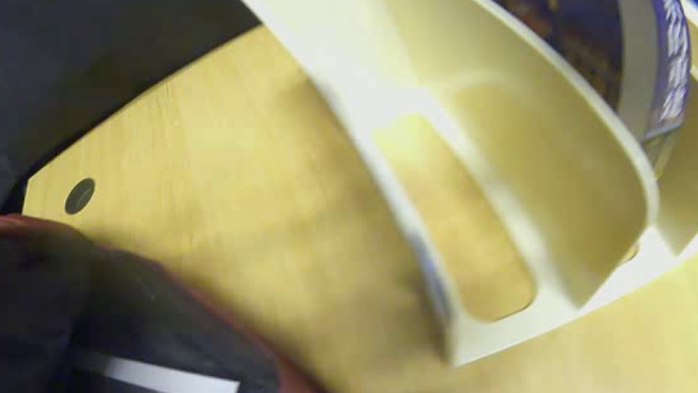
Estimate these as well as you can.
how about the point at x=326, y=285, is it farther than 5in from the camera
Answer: yes
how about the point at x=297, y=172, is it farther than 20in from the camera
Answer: no
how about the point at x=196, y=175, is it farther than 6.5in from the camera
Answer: yes
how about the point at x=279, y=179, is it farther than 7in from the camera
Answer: yes
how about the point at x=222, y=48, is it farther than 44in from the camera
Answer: no
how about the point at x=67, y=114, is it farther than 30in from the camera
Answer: no
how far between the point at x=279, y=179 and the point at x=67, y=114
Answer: 13.4in
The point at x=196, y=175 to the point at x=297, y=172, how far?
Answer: 4.2in
